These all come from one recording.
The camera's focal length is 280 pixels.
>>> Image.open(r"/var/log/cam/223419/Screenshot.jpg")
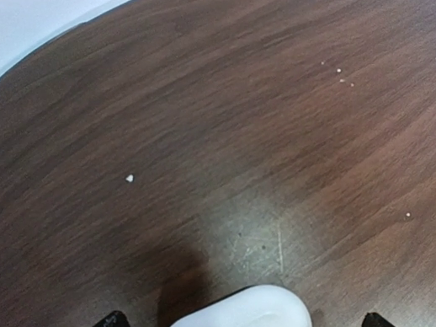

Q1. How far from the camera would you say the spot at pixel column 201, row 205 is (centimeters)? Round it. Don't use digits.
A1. fourteen centimetres

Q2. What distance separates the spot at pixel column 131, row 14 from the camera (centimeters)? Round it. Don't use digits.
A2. nineteen centimetres

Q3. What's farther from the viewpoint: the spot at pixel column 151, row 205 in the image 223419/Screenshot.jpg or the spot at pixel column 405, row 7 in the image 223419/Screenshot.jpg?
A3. the spot at pixel column 405, row 7 in the image 223419/Screenshot.jpg

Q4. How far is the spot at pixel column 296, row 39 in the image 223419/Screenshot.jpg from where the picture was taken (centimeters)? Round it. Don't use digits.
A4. eighteen centimetres

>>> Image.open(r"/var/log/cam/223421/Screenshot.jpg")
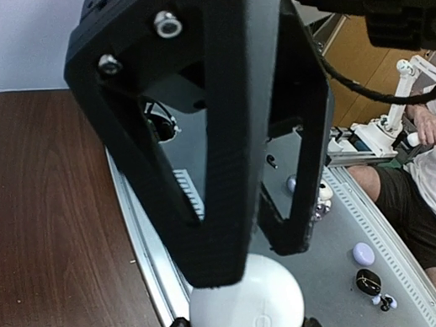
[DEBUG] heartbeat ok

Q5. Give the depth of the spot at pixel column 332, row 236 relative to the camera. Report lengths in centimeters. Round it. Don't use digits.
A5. forty-nine centimetres

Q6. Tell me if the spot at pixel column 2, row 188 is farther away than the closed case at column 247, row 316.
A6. yes

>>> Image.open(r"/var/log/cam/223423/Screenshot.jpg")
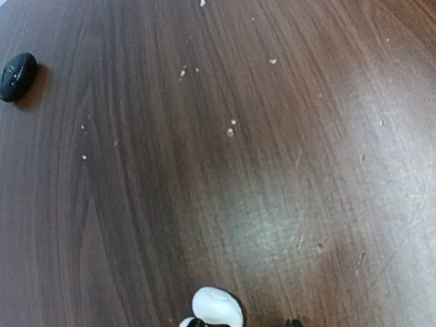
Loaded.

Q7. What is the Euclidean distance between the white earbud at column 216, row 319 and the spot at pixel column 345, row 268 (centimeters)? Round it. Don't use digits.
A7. six centimetres

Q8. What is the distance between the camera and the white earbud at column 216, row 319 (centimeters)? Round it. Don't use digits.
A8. ten centimetres

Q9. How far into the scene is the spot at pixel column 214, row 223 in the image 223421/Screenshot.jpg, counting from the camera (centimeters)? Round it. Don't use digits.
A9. six centimetres

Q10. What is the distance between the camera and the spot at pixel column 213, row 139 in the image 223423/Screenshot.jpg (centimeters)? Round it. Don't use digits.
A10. thirteen centimetres

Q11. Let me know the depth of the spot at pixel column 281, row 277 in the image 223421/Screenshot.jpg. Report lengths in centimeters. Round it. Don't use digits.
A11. eight centimetres

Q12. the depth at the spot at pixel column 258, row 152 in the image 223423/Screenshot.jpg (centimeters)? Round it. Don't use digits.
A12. twelve centimetres

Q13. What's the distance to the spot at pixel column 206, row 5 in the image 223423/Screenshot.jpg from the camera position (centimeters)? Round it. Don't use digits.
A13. seventeen centimetres

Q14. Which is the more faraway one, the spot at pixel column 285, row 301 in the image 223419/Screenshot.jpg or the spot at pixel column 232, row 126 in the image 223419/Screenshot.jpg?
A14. the spot at pixel column 232, row 126 in the image 223419/Screenshot.jpg

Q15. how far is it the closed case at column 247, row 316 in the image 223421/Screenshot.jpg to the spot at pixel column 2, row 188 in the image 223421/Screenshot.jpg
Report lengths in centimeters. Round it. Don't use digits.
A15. forty-one centimetres

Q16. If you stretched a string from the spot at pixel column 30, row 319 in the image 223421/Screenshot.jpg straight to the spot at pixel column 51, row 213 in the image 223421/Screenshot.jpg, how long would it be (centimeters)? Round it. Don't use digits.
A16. fourteen centimetres

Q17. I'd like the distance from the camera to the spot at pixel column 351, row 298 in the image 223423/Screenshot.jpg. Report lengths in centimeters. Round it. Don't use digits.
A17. nine centimetres

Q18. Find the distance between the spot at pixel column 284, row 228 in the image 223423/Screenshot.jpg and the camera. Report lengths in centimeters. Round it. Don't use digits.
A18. eleven centimetres

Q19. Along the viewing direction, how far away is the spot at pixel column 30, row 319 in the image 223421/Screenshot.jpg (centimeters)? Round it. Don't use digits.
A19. twenty-three centimetres

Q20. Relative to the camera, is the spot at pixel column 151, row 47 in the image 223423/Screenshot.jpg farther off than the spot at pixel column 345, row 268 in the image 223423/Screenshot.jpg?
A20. yes

